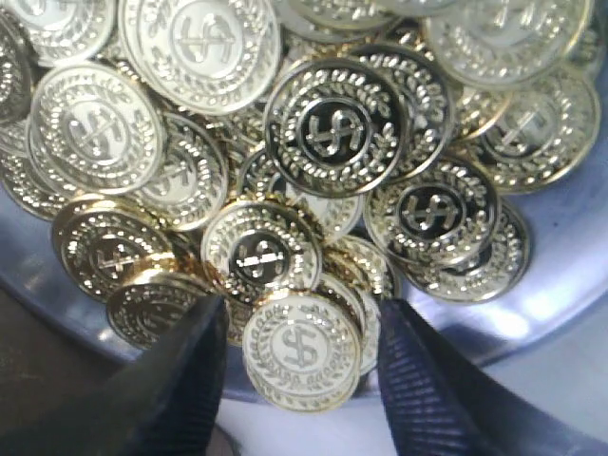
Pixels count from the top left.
Prompt: Which is closest to the camera between the spot at (120, 383) and the spot at (37, 111)?
Response: the spot at (120, 383)

Prompt: Determine whether the spot at (73, 430) or the spot at (270, 263) is closer to the camera.
Response: the spot at (73, 430)

Prompt: Which of the spot at (525, 287) and the spot at (468, 90) is the camera farther from?
Response: the spot at (525, 287)

Prompt: what is distance of the spot at (238, 237) to the camera
Response: approximately 126 mm

Prompt: Can you measure the spot at (525, 287) to the spot at (238, 237)?
Response: approximately 79 mm

